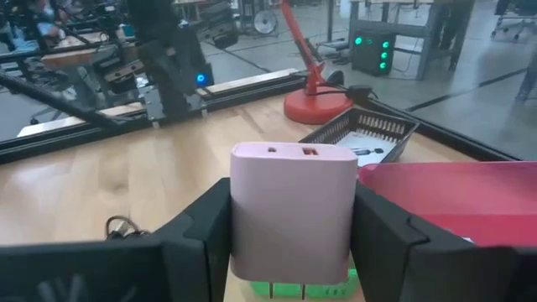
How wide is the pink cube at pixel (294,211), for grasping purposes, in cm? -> 3.8
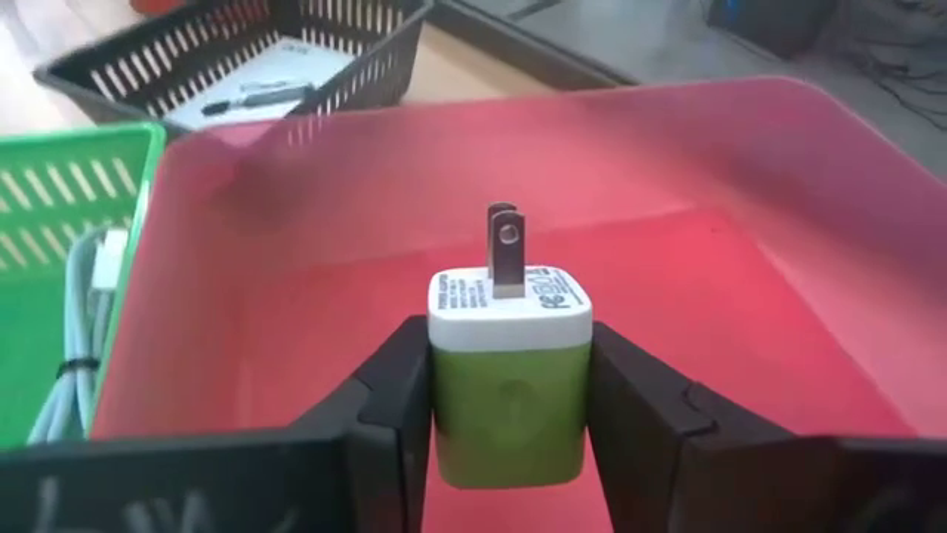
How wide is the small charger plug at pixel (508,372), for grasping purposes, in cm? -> 3.0
